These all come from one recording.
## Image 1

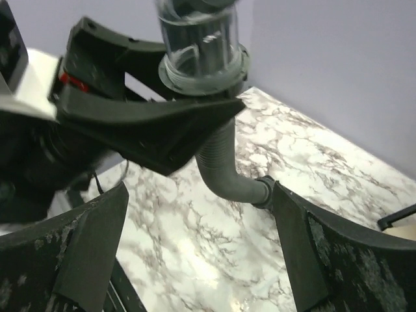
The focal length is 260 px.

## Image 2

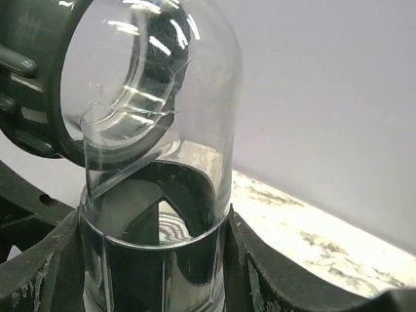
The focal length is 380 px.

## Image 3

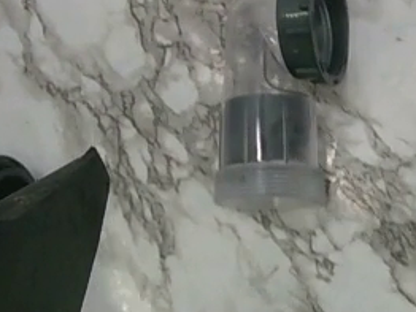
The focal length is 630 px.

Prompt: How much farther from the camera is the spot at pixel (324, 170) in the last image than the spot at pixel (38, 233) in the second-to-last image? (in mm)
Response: 177

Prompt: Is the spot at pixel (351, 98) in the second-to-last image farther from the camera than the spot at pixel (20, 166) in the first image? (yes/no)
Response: yes

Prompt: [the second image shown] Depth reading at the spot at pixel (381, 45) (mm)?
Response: 619

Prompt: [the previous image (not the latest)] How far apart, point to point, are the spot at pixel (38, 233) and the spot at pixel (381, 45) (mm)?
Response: 602

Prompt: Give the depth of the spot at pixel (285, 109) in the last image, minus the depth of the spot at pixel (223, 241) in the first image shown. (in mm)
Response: -278

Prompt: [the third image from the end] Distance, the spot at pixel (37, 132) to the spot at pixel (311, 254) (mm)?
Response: 229

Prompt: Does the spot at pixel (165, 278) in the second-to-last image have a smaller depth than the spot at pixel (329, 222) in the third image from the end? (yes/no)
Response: no

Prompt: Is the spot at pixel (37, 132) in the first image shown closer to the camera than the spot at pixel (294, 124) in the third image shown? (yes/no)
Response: yes

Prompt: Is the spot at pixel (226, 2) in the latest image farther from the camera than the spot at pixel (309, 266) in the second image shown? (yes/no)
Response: no

